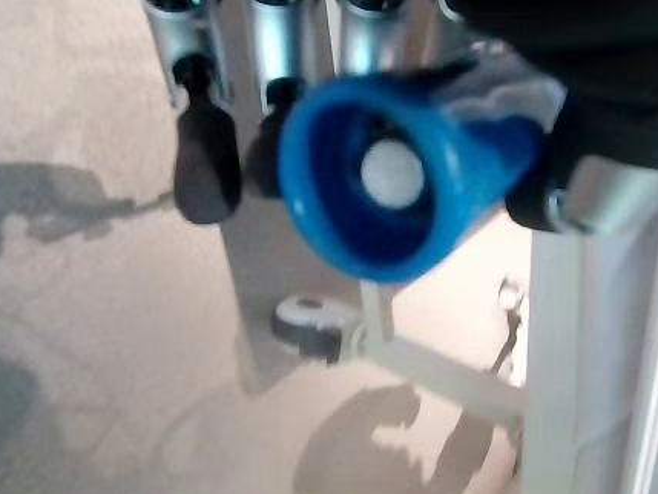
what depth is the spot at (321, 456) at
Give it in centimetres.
85.6 centimetres.

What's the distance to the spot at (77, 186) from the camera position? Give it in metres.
0.531 metres.

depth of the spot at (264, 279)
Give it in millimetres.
709 millimetres.

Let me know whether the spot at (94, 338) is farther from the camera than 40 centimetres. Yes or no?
Yes.

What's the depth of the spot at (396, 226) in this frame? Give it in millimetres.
104 millimetres.

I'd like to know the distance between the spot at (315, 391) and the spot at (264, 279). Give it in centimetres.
23.9 centimetres.

